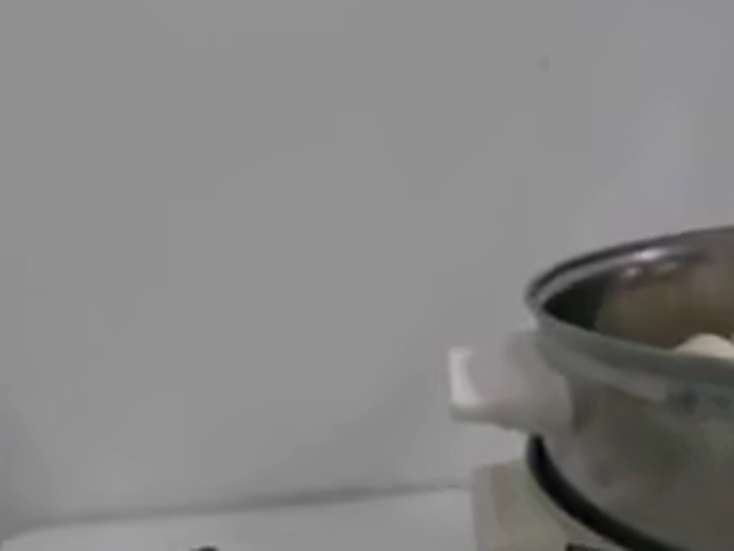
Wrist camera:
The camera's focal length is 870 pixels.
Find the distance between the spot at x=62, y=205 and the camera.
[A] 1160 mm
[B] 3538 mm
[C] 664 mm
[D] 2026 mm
[C]
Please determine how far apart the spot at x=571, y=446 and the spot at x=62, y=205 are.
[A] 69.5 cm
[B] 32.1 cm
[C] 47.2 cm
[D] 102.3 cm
[C]
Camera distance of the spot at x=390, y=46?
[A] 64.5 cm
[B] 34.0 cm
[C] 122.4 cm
[A]
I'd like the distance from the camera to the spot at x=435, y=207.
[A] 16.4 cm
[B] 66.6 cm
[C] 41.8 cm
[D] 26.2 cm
[B]
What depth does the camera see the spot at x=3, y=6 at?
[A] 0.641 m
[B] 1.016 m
[A]
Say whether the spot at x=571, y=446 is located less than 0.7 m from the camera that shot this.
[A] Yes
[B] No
[A]
